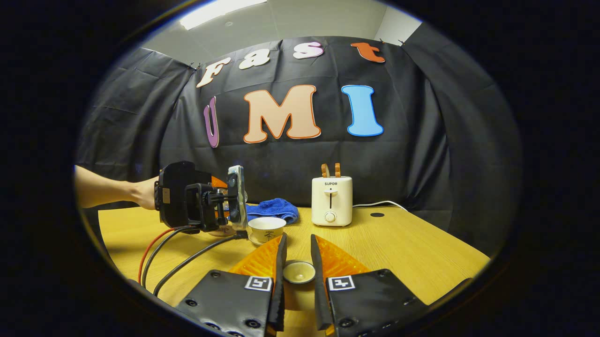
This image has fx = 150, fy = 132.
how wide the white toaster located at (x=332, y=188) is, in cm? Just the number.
12.2
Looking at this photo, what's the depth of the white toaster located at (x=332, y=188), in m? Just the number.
0.418
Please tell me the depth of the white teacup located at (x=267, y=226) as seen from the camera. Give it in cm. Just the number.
31.1
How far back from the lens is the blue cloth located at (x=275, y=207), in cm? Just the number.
52.9
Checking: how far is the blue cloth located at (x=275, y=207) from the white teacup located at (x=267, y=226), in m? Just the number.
0.219
